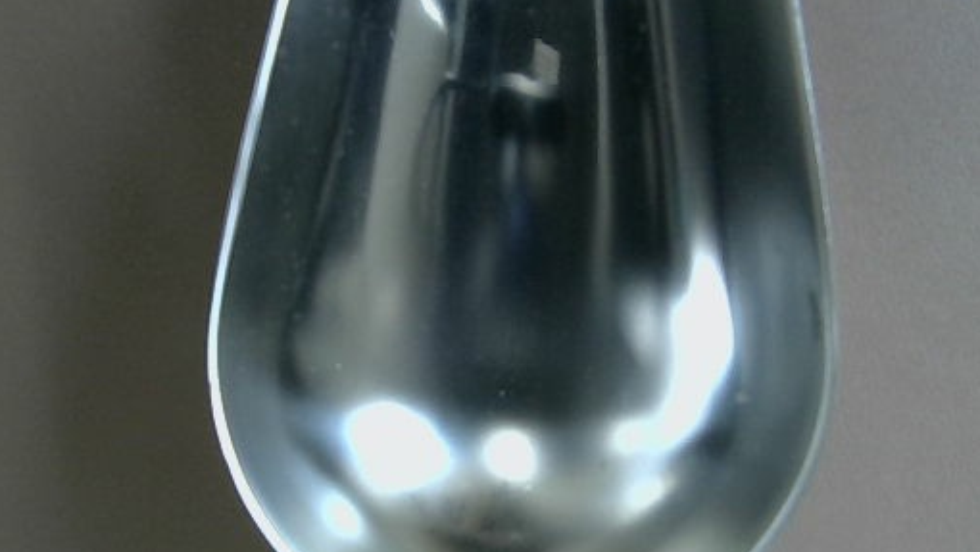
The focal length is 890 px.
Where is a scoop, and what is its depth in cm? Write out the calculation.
Location: (523, 326)
Edges: (214, 317), (831, 317)
Apparent size = 831 − 214 = 617 px
Actual size ≈ 10.0 cm
Depth = focal length × actual size / apparent size = 890 × 10.0 / 617 = 14.4 cm
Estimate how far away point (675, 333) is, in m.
0.147
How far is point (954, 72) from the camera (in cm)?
16.8
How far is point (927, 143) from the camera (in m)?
0.171
